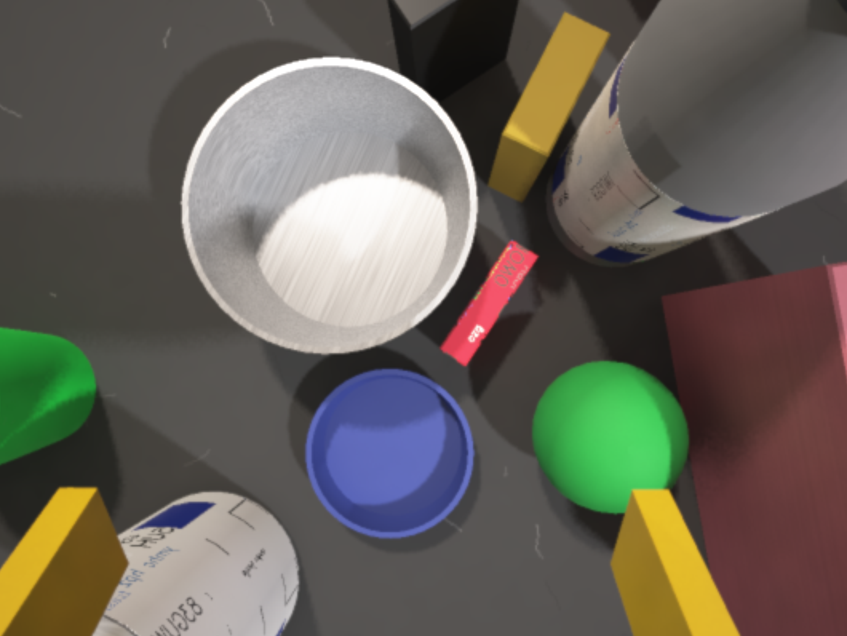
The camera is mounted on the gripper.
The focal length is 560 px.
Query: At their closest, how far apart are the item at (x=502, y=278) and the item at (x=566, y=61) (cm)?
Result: 2.2
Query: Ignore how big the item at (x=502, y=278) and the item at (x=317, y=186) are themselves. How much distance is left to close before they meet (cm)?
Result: 1.2
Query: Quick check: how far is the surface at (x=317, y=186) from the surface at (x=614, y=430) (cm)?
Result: 15.5
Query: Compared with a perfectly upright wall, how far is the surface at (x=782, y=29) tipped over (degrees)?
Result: 26
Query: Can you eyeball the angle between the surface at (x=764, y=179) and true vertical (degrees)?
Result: 26
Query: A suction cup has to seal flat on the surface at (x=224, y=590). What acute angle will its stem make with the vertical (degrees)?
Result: 90
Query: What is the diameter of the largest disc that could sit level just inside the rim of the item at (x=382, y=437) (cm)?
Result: 6.4
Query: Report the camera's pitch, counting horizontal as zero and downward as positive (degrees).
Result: 87
